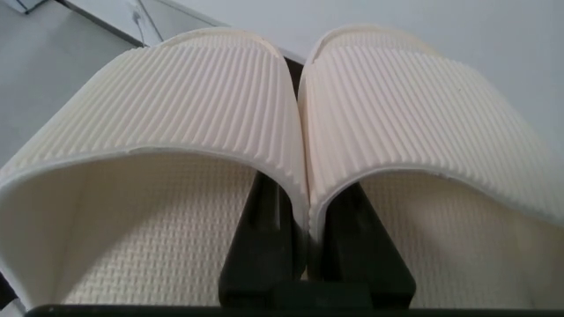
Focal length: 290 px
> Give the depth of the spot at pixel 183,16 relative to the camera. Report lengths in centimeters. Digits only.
39.7
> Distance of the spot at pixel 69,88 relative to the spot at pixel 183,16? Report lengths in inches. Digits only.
55.2
